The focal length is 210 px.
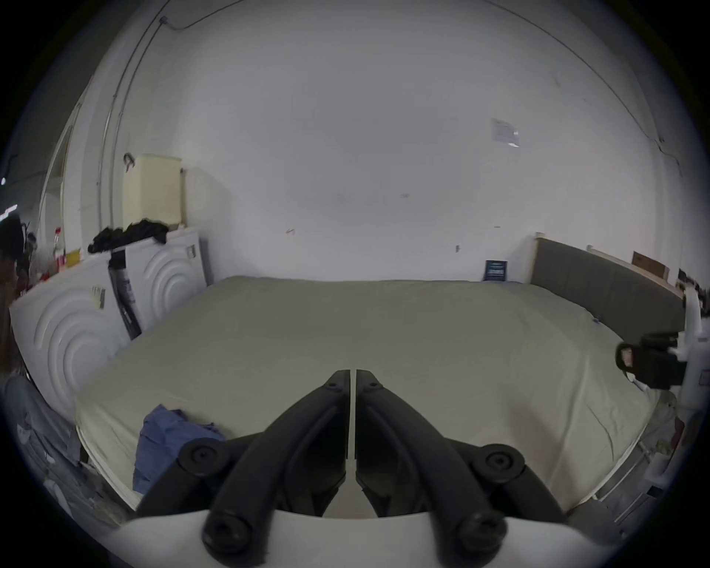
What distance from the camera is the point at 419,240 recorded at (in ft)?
3.731

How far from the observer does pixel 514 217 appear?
41.16 inches

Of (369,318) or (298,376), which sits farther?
(369,318)

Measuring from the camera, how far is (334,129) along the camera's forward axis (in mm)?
939

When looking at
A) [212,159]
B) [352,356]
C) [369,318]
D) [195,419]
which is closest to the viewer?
[195,419]

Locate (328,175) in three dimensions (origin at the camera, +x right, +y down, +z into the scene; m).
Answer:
(-0.144, -0.595, 1.033)

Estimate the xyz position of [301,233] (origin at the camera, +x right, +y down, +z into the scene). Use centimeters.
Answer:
(-30.7, -29.5, 114.8)

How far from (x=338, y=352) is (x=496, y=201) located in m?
1.235

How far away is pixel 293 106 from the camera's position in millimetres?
883

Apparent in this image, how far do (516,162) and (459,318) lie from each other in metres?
1.125

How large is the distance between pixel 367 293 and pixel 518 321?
66.6 cm

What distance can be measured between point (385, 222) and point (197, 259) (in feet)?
3.783

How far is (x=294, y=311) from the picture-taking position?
0.770m

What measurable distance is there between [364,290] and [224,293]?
697mm

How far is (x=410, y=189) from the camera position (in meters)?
1.044

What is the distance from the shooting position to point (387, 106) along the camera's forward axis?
0.876m

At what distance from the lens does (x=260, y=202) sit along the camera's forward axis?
43.06 inches

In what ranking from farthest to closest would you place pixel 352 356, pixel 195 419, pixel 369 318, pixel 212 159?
pixel 212 159 > pixel 369 318 > pixel 352 356 > pixel 195 419

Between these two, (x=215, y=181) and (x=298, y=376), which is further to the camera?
(x=215, y=181)

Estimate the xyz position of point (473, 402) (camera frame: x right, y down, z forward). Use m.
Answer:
(0.256, 0.257, 0.363)

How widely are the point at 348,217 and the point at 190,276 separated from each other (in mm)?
995

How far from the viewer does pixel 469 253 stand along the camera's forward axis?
1.147m

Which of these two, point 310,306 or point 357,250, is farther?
point 357,250
